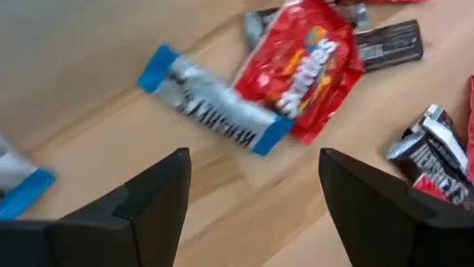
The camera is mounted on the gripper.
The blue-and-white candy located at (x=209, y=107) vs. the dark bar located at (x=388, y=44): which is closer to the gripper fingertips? The blue-and-white candy
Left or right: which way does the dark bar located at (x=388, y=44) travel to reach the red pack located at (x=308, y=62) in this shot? Left
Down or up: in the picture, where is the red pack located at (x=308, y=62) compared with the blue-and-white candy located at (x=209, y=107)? Up
